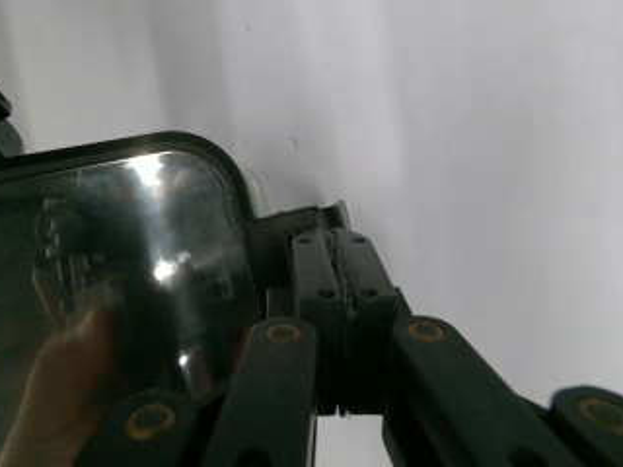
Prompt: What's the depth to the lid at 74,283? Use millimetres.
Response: 100 millimetres.

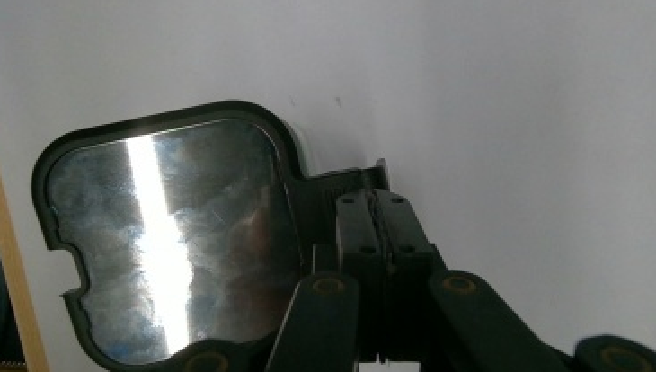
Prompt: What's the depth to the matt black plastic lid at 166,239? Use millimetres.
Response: 112 millimetres.

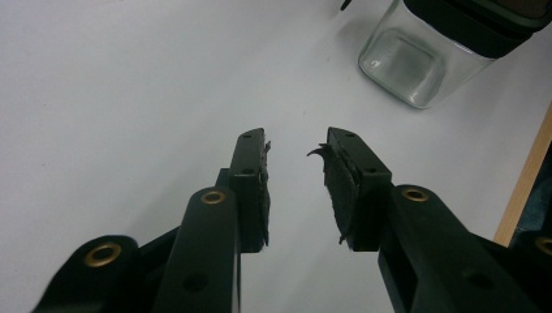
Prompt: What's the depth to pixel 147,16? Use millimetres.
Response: 213 millimetres.

